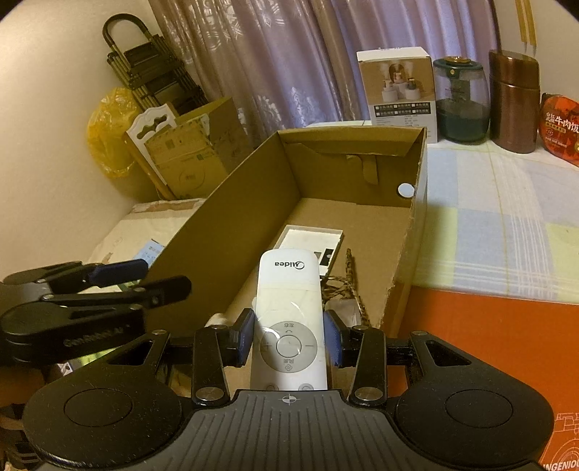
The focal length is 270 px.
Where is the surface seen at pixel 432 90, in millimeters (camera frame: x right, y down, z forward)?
(260, -289, 374)

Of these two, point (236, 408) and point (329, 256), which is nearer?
point (236, 408)

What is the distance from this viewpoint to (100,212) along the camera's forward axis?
1261 millimetres

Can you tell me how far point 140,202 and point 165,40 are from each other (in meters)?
1.176

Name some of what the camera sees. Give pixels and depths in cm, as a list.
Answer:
- patterned hair clip (344, 286): 31.1 cm
- open cardboard box (253, 202): 35.6 cm
- flat white tray (308, 240): 38.0 cm
- white Midea remote (288, 319): 13.7 cm

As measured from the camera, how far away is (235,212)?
33.1 centimetres

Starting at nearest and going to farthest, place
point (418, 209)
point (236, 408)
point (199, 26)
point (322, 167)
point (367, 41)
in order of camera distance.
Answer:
point (236, 408)
point (418, 209)
point (322, 167)
point (367, 41)
point (199, 26)

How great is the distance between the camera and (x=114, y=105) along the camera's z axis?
3.455 ft

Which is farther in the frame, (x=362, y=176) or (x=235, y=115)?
(x=235, y=115)

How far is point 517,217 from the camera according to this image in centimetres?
28.3

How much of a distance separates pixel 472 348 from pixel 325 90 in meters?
1.496

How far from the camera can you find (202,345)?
8.1cm

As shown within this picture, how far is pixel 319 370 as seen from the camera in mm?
120

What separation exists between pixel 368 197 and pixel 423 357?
0.339 meters

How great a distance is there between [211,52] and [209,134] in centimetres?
86.2

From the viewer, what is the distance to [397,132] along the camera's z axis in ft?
0.916

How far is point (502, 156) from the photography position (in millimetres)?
370

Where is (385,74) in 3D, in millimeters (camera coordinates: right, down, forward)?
(170, -308, 378)
